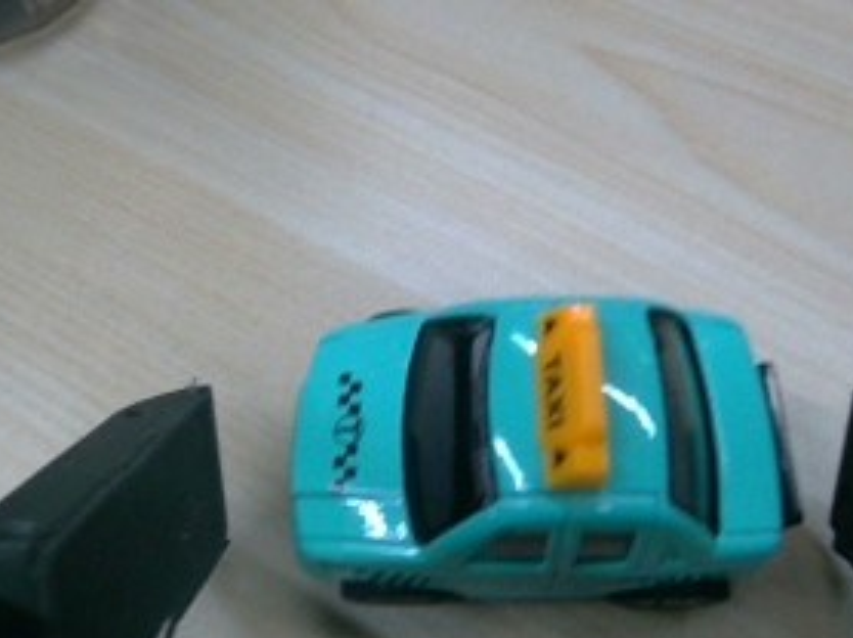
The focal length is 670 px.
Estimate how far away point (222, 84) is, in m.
0.14
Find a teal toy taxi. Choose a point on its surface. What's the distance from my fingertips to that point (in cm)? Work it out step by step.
Where the fingertips would meet: at (518, 406), depth ≈ 11.2 cm
Teal toy taxi: at (541, 458), depth ≈ 7.3 cm
Forward = object depth - fingertip depth = 7.3 - 11.2 = -3.9 cm
Right of the fingertips ≈ -0.1 cm
Down from the fingertips ≈ 0.3 cm
Total distance = √(forward² + right² + down²) = √((-3.9)² + (-0.1)² + 0.3²) = 3.9 cm
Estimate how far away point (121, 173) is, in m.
0.13
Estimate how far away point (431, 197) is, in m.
0.13
